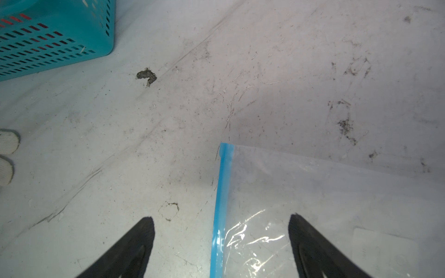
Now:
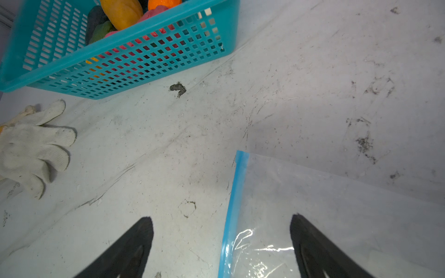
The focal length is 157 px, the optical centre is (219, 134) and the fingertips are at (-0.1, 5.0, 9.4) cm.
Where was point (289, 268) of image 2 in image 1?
[280, 257]
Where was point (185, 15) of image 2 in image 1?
out of view
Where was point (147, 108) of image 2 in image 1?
[111, 101]
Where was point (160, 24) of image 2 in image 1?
out of view
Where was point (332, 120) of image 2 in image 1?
[314, 104]
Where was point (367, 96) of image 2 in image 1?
[346, 77]
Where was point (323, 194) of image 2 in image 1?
[309, 179]
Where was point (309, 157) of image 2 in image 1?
[294, 144]
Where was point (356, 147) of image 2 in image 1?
[338, 129]
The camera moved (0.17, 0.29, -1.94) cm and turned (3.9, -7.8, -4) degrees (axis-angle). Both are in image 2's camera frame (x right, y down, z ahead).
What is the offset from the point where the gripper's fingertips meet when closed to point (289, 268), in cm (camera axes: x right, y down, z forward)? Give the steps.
Match in image 1: (280, 257)
Lens distortion: small
Without the rotation = (280, 257) rotated by (-3.9, 7.8, 4) degrees = (300, 290)
Shift in y = 290 − 268 = 22 px
Pixels from centre = 290 − 134 = 156 px
Depth = (focal length × move down − pixels from centre × move ahead) ÷ shift = (157 × 0.29 − 156 × (-1.94)) ÷ 22 = (45.53 − (-302.64)) ÷ 22 = 348.17 ÷ 22 = 15.8 cm
Right of the camera ≈ 7.1 cm
Down from the camera ≈ 12.7 cm
From the fingertips = (right, down, depth) − fingertips = (7.1, 12.7, 15.8) − (-0.1, 5.0, 9.4) = (7.2, 7.7, 6.4) cm
Between the fingers? no
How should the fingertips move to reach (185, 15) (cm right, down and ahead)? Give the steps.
Match in image 1: out of view, so can't triangulate
Estimated depth ≈ 14.4 cm
Right of the camera ≈ -3.1 cm
Down from the camera ≈ -10.2 cm
From the fingertips = (right, down, depth) − fingertips = (-3.1, -10.2, 14.4) − (-0.1, 5.0, 9.4) = (-3.0, -15.2, 5.0) cm
Between the fingers? no
